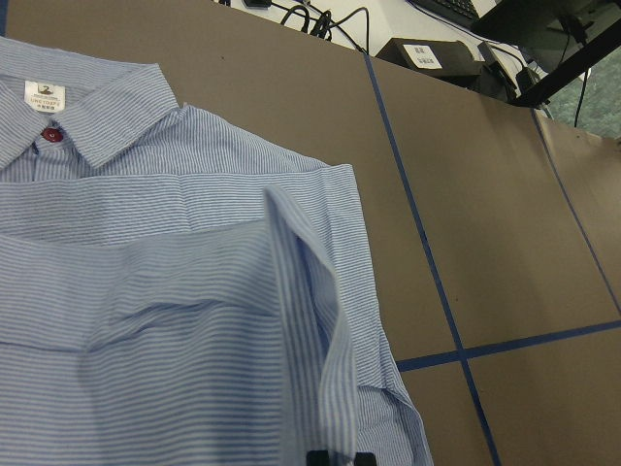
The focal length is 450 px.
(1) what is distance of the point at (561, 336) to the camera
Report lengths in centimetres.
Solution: about 57.7 cm
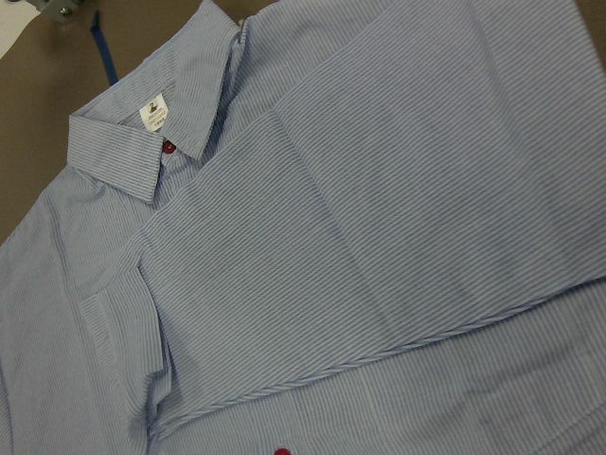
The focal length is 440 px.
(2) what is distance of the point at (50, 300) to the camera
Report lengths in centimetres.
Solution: about 38.3 cm
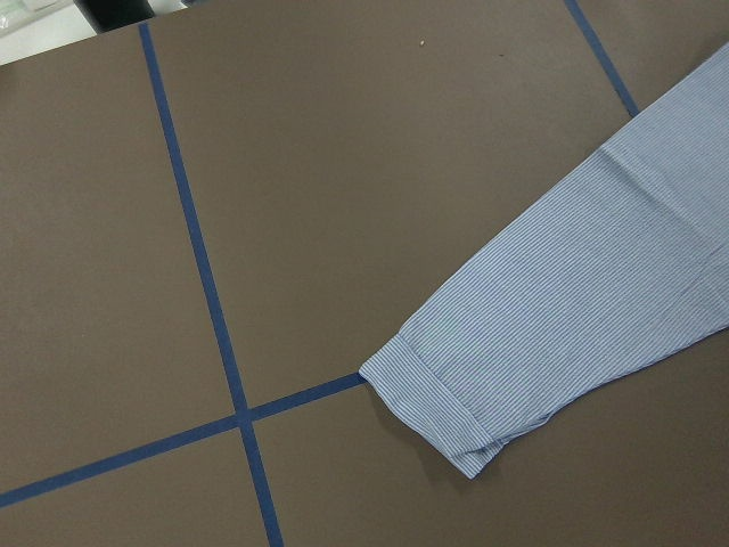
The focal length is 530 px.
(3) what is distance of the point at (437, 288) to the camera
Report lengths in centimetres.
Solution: about 43.4 cm
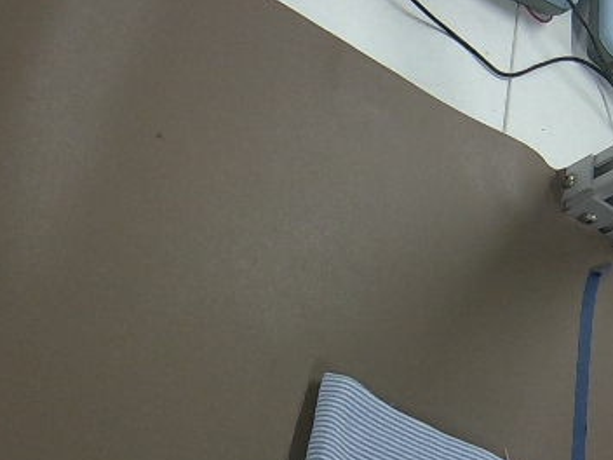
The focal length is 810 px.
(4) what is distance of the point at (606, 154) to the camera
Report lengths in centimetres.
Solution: about 49.8 cm
